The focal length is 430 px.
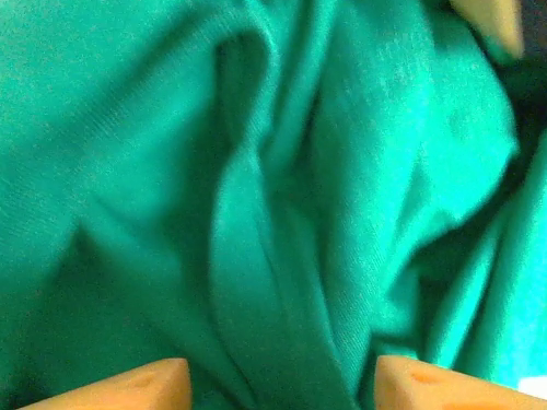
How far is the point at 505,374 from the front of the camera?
12.5cm

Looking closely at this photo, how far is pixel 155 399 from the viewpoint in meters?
0.07

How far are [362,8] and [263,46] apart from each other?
2.9 cm

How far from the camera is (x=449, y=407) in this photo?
2.70 inches

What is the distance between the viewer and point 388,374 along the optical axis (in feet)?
0.27

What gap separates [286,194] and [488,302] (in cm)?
7.2

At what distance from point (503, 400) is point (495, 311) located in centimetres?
6.5

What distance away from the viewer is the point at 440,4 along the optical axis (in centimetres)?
11.8

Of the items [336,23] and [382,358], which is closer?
[382,358]

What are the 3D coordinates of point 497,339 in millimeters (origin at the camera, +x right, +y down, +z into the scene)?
(67, 40, 125)

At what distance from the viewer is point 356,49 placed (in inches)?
4.32

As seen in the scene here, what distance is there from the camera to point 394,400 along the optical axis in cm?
8.0

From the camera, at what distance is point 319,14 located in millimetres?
111

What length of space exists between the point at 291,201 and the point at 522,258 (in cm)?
7.3

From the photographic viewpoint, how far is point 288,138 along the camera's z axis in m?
0.12

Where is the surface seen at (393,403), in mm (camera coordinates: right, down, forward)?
(23, 38, 80)

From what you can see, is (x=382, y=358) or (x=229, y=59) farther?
(x=229, y=59)

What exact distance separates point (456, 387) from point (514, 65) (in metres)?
0.11

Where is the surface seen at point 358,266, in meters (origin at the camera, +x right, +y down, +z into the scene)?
(0.021, 0.015, 0.107)

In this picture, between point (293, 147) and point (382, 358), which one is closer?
point (382, 358)
